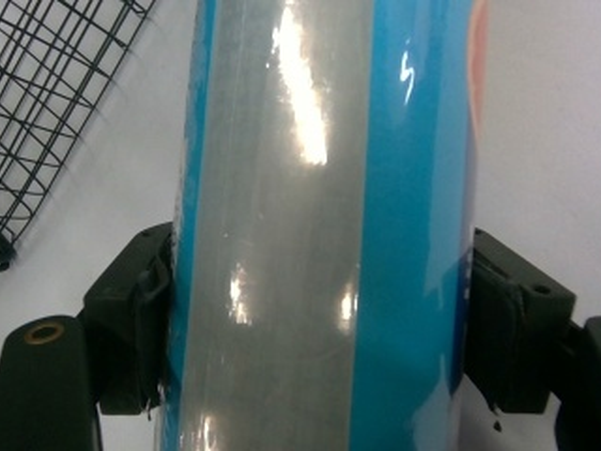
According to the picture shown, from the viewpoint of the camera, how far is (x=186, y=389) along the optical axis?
0.066 m

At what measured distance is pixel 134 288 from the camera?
67 mm

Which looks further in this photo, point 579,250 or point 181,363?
point 579,250

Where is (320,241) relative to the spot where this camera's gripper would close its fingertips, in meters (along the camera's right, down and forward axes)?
(0.002, -0.004, -0.051)

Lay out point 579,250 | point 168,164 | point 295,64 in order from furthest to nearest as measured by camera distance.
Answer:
1. point 168,164
2. point 579,250
3. point 295,64

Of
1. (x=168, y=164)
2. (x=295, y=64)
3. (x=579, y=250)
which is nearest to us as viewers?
(x=295, y=64)

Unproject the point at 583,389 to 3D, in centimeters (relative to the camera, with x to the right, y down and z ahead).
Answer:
(4.3, 2.5, 6.5)

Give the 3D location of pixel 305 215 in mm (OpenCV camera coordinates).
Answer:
(1, -2, 62)

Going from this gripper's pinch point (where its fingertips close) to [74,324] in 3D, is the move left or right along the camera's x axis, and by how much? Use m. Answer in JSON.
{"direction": "left", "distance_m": 0.037}

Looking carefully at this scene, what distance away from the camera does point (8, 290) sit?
15.7 cm

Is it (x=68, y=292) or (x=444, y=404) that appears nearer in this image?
(x=444, y=404)

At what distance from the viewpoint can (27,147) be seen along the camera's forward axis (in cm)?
15.6

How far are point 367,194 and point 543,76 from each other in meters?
0.068

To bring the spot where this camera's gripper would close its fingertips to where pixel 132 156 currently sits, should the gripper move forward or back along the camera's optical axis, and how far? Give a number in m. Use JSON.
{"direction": "forward", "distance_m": 0.027}

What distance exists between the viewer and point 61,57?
0.494 feet

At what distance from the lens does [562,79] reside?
9.9 centimetres

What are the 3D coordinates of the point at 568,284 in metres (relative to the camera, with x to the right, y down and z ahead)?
(0.061, 0.014, 0.097)

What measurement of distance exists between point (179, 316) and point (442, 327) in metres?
0.044

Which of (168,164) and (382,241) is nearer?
(382,241)

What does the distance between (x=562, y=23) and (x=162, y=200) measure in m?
0.120

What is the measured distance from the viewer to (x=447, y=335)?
0.070 meters

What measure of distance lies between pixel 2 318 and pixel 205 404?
142 millimetres

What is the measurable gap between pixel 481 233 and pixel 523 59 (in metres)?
0.043

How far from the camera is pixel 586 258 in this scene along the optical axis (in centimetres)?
9.6

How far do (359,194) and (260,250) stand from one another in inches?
0.68

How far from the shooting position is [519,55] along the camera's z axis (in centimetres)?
10.2

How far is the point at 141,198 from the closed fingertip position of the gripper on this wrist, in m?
0.063
